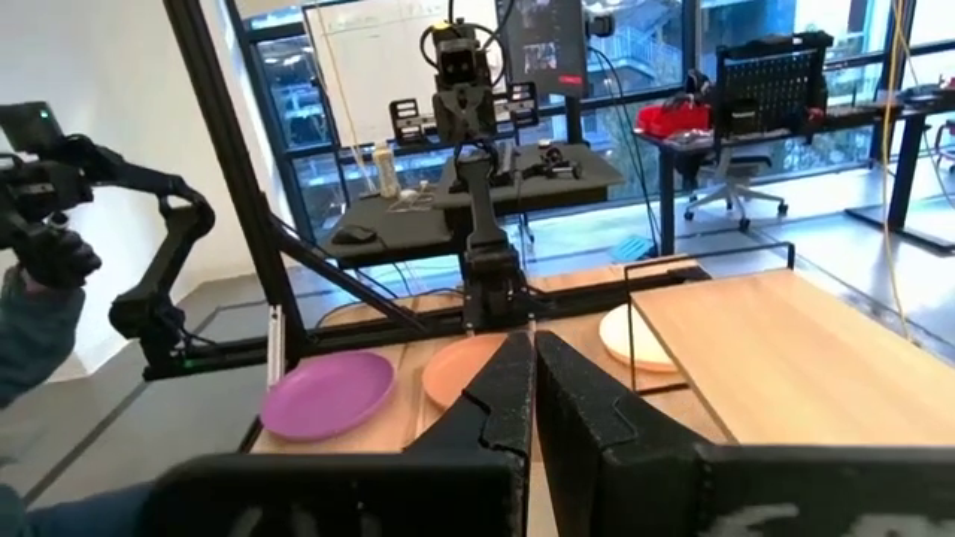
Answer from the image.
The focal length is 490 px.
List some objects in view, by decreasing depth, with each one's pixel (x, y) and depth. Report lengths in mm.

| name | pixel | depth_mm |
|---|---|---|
| office chair | [736, 169] | 3160 |
| whiteboard | [367, 54] | 2954 |
| red bag | [660, 123] | 2484 |
| black desk | [670, 154] | 2433 |
| black desk | [403, 236] | 1198 |
| black monitor | [545, 39] | 1184 |
| black desk | [531, 193] | 1121 |
| purple plate | [330, 396] | 731 |
| cream plate | [649, 354] | 703 |

